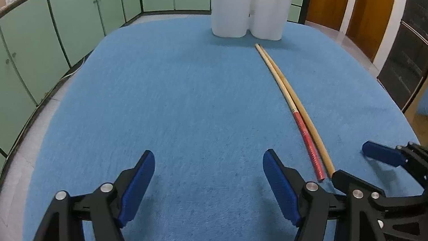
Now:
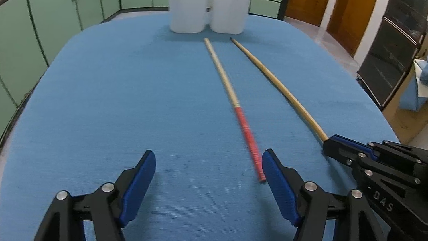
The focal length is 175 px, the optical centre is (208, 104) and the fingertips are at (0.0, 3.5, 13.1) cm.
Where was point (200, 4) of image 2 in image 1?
[243, 9]
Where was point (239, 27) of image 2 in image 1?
[278, 34]
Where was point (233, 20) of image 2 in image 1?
[273, 26]
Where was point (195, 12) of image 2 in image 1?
[237, 17]
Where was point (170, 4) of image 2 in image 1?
[212, 8]
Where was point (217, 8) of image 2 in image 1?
[258, 14]
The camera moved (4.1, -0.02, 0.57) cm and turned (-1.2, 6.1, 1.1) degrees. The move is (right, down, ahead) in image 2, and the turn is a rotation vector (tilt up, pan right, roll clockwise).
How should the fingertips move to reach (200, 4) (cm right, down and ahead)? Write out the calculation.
Same point in image 1: (243, 9)
Lens distortion: too large to triangulate
Depth by eye ~ 25.9 cm
Right of the camera ~ -1.3 cm
Down from the camera ~ -16.8 cm
From the fingertips = (right, down, depth) - fingertips = (-1.3, -16.8, 25.9) - (0.0, 3.5, 13.1) = (-1.3, -20.3, 12.8) cm
Between the fingers? no
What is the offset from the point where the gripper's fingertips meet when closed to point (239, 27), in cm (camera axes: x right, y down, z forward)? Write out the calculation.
Same point in image 1: (278, 34)
Lens distortion: too large to triangulate
Depth by eye ~ 30.2 cm
Right of the camera ~ 5.7 cm
Down from the camera ~ -14.4 cm
From the fingertips = (right, down, depth) - fingertips = (5.7, -14.4, 30.2) - (0.0, 3.5, 13.1) = (5.7, -17.9, 17.1) cm
Between the fingers? no
